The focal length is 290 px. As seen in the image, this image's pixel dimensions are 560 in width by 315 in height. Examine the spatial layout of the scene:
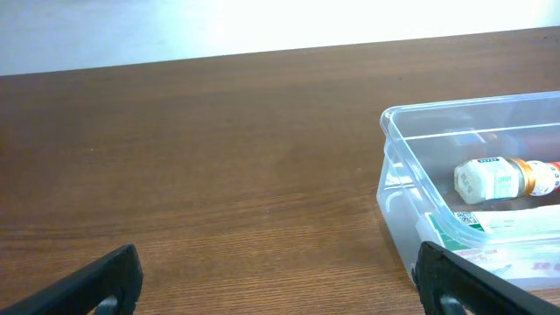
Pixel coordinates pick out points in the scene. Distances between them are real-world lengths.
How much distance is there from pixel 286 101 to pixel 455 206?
26.8 cm

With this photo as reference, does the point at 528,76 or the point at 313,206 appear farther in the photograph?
the point at 528,76

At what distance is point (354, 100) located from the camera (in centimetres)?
43.7

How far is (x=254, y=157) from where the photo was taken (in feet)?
1.153

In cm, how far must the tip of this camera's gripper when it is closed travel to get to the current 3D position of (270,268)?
16.3

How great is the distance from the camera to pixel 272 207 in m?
0.294

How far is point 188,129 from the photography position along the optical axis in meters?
0.403

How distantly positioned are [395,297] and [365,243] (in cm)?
4.9

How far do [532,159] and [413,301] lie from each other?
20.7 centimetres

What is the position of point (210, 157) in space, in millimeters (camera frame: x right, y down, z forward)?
(-89, -2, 357)

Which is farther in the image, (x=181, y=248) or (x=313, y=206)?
(x=313, y=206)

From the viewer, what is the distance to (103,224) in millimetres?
289

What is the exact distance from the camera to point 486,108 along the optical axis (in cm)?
24.5

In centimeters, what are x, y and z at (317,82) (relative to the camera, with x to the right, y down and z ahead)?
(6.0, -12.9, 48.3)

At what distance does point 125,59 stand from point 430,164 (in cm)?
59.0

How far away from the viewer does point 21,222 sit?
29.5cm

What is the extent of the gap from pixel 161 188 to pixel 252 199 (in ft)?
0.353

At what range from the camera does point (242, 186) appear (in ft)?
1.042

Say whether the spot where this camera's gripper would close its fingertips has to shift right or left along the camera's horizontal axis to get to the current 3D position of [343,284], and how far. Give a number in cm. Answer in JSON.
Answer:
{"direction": "right", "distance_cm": 5.2}

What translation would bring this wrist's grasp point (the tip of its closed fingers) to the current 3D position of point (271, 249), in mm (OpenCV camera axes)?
(-8, 49, 163)

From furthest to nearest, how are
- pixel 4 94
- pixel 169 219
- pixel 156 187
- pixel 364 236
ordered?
1. pixel 4 94
2. pixel 156 187
3. pixel 169 219
4. pixel 364 236

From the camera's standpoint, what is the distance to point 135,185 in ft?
1.071

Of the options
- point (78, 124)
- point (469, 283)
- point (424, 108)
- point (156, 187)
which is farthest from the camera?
point (78, 124)

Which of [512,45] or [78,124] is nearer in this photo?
[78,124]

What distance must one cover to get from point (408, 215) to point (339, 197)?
7.3 centimetres

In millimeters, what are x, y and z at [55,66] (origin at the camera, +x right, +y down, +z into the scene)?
(-459, -187, 570)

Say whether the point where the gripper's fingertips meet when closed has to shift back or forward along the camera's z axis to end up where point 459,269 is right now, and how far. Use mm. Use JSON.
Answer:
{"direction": "back", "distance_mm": 22}
